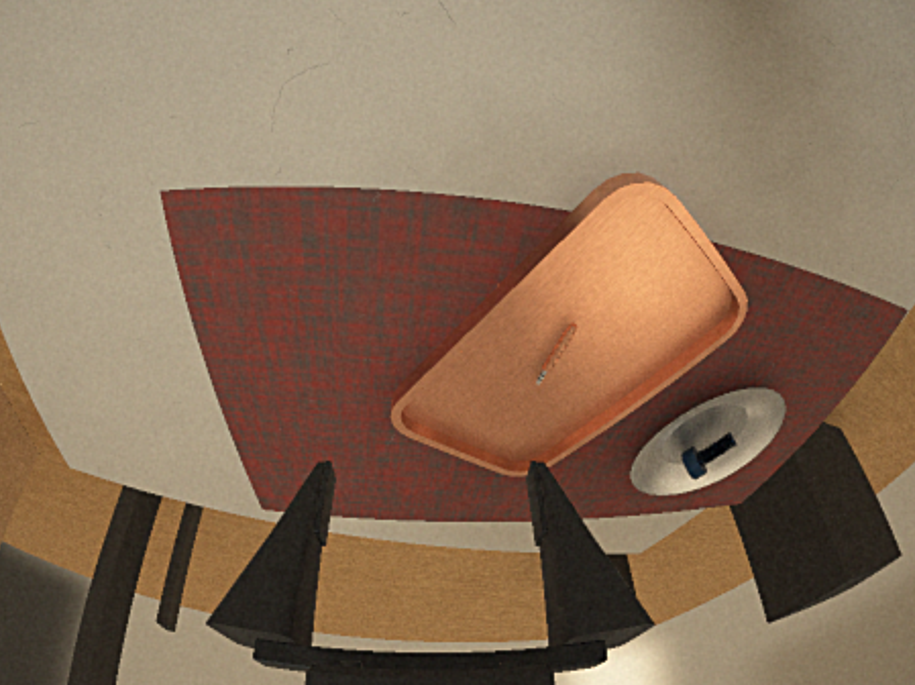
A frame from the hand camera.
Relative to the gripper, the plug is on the right.
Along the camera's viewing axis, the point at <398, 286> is 24.3cm out.
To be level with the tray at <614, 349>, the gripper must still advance 13.5cm.
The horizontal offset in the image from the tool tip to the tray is 12.3cm right.
